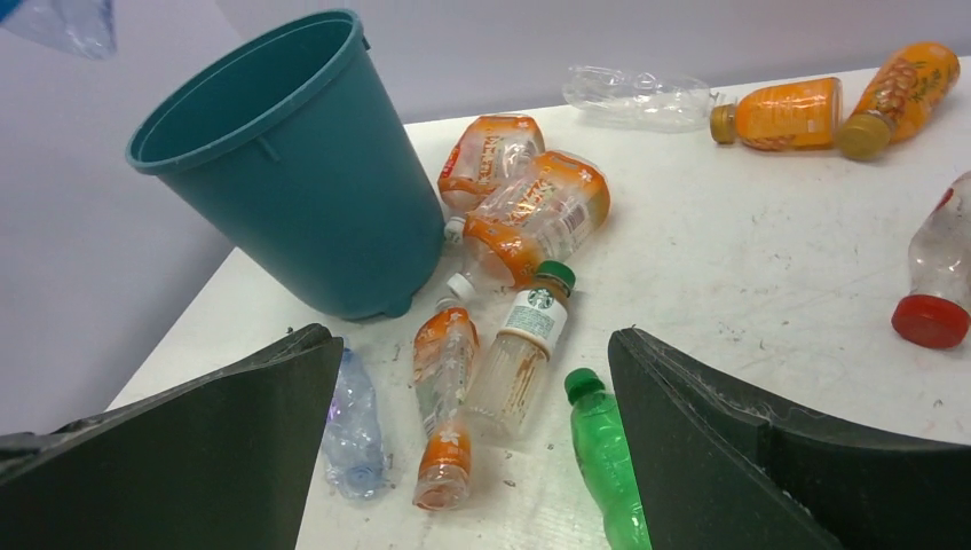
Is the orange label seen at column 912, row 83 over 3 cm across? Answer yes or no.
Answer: Yes.
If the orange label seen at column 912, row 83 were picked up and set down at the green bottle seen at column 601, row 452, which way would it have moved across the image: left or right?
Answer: Left.
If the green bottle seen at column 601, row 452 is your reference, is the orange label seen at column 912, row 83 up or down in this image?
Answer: Up.
